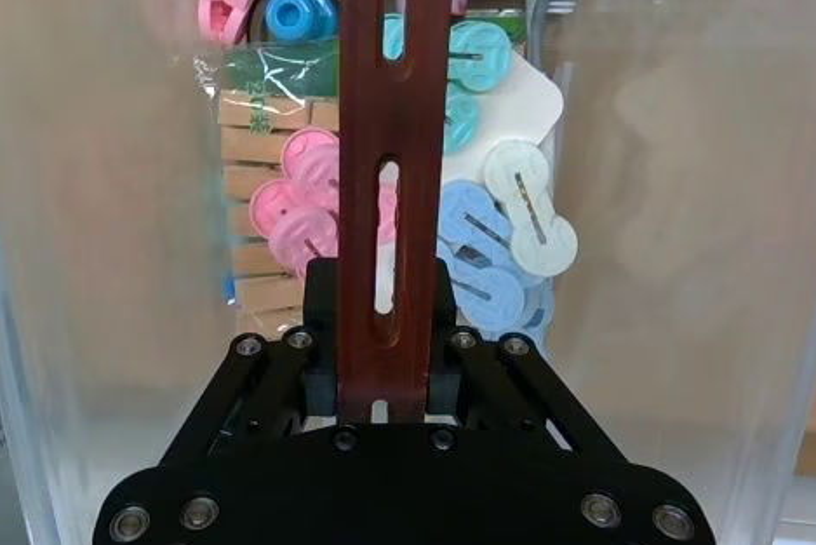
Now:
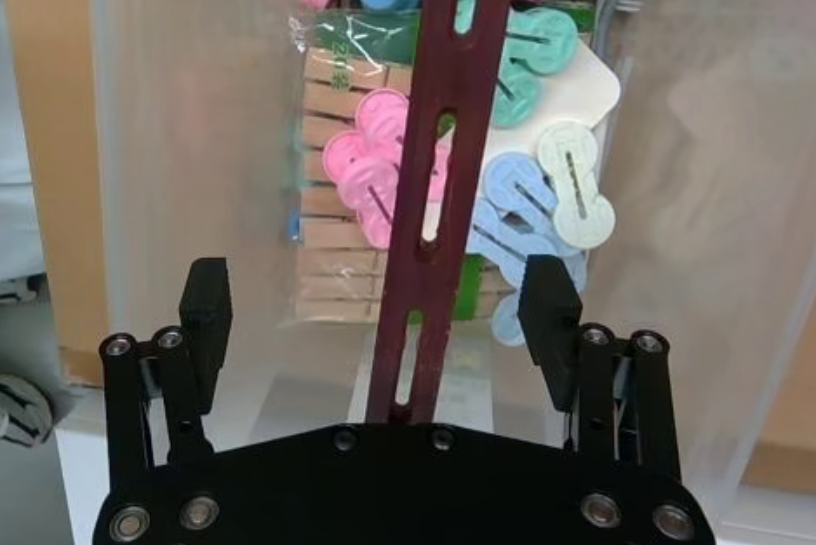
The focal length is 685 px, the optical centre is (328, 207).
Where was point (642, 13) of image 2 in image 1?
[576, 14]
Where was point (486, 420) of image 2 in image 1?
hidden
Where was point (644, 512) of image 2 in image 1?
on the gripper
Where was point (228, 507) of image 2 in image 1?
on the gripper
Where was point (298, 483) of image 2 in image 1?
on the gripper
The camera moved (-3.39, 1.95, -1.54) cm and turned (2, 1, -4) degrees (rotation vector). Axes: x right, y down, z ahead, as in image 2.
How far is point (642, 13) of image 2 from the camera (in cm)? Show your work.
In image 1: (576, 14)
Lens distortion: small
Without the rotation = (576, 14) rotated by (-2, -1, 4) degrees = (572, 58)
Parallax in x = 572 - 642 = -70 px
Pixels from centre = 572 - 328 = 244 px
Depth = (focal length * move right - pixels from centre * move ahead) / parallax = (685 * (-3.39) - 244 * (-1.54)) / (-70) = (-2322.15 - (-375.76)) / (-70) = -1946.39 / (-70) = 27.8 cm
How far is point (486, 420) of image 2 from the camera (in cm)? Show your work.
In image 1: hidden, so can't triangulate
Depth ~ 28.6 cm
